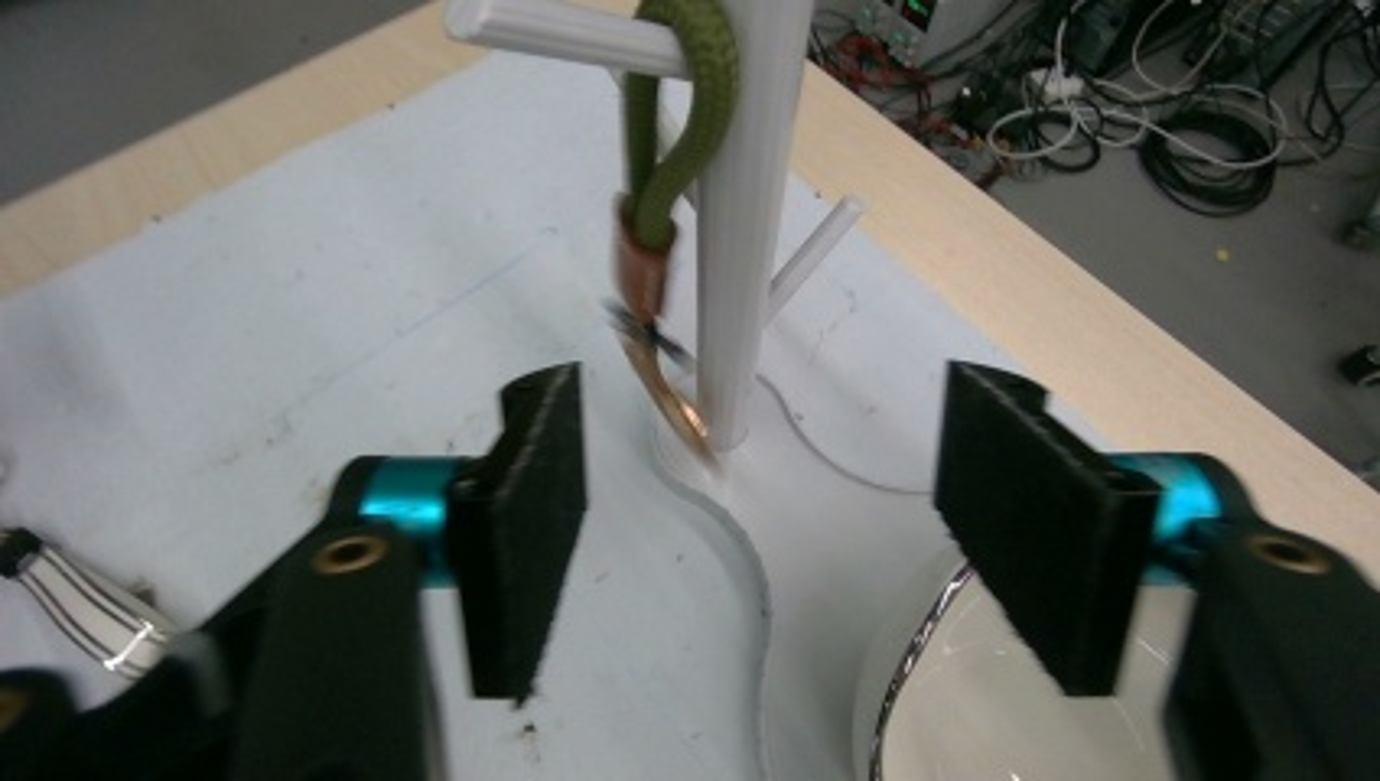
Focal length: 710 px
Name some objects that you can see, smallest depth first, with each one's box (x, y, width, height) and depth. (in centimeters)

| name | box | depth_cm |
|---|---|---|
| green cord loop | [622, 0, 117, 251] | 11.3 |
| white bowl | [856, 556, 335, 225] | 23.1 |
| black cable | [1139, 111, 137, 107] | 116.8 |
| black cable | [1025, 111, 75, 65] | 121.5 |
| black cable | [921, 13, 117, 68] | 127.1 |

